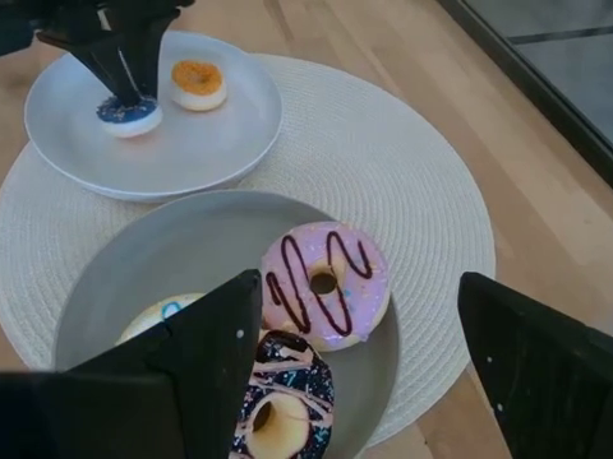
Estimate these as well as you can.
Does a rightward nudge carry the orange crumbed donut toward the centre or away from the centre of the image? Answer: toward the centre
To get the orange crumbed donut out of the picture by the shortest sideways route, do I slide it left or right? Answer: left
